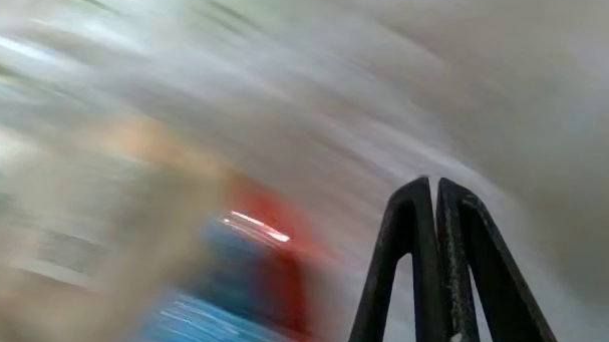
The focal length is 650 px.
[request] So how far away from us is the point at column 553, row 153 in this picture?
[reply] The scene depth at the point at column 553, row 153 is 30.0 centimetres.
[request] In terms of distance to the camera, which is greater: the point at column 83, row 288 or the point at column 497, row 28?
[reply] Checking the point at column 83, row 288 against the point at column 497, row 28, the farther from the camera turns out to be the point at column 497, row 28.
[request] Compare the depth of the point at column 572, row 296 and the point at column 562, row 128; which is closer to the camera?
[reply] Of the point at column 572, row 296 and the point at column 562, row 128, nearest the camera position is the point at column 572, row 296.
